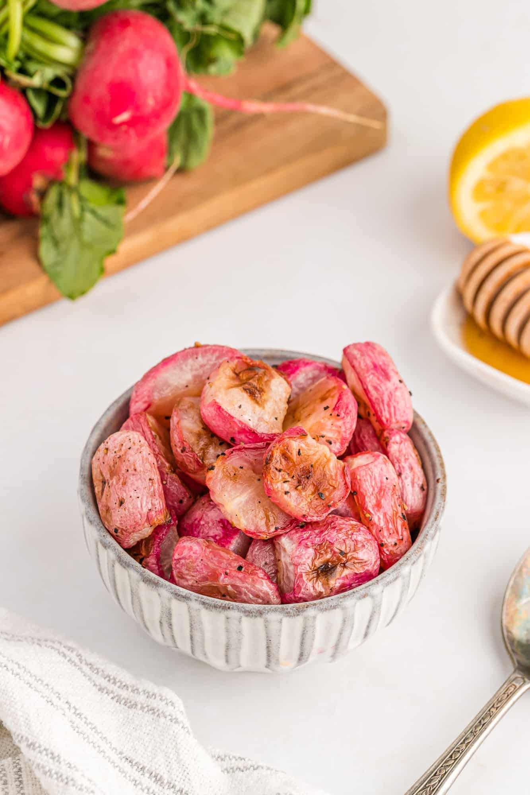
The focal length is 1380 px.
> check: width of the bowl of roasted radish seen at (263, 504) < 6 centimetres? (yes/no)
no
> Along its longest axis, how long is the halved roasted radish seen at (128, 487) (cm)? Just the number.
3.5
> I'd like to know the width of the ceramic bowl seen at (257, 623). In cm, please. Just the number.
9.8
> What does the halved roasted radish seen at (128, 487) measure across (cm)? Just the number.
2.1
> Tell me how far into the scene the bowl of roasted radish seen at (263, 504) sits, measured from the camera. In cm, please. Just the number.
43.1
> Does the bowl rim measure less than 20 centimetres from side to side? (yes/no)
yes
